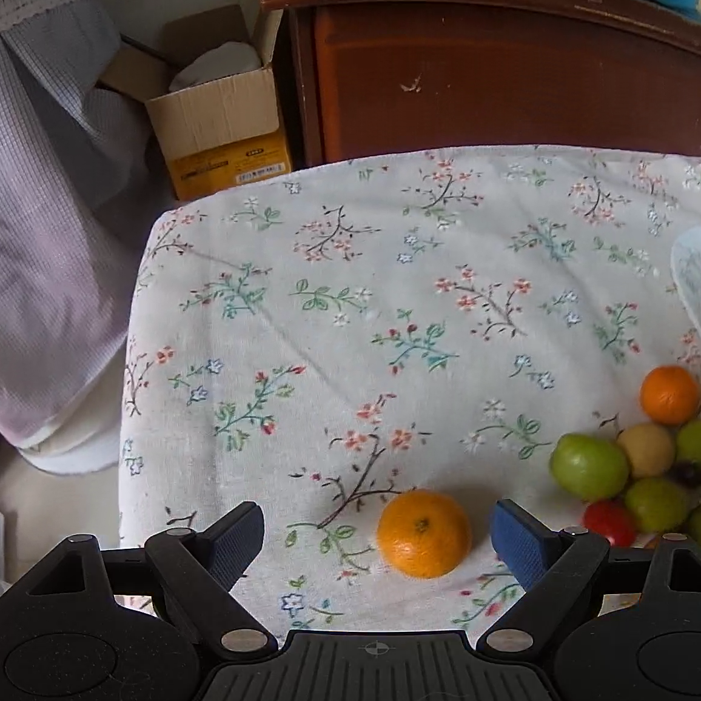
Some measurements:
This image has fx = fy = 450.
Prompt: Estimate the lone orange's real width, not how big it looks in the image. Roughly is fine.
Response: Roughly 35 mm.

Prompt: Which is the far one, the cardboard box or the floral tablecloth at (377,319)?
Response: The cardboard box.

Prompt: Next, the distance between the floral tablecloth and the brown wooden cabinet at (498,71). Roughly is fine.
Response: Roughly 216 mm.

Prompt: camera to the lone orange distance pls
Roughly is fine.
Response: Roughly 152 mm.

